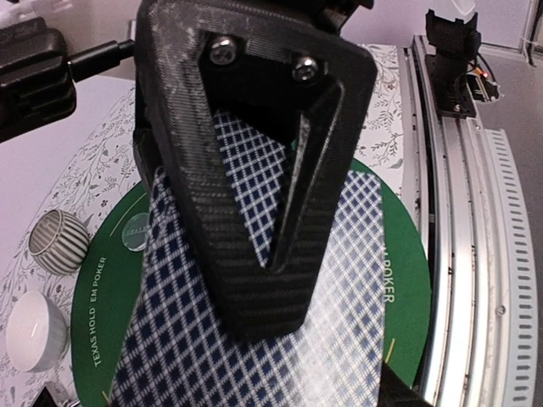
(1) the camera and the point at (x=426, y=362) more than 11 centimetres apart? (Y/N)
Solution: Y.
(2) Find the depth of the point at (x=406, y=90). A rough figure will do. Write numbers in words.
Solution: Forty-six centimetres.
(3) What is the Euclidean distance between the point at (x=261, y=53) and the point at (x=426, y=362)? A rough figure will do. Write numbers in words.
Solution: Twenty-nine centimetres.
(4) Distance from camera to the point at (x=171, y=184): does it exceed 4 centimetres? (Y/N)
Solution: Y.
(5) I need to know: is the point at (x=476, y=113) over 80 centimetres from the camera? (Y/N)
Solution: N.
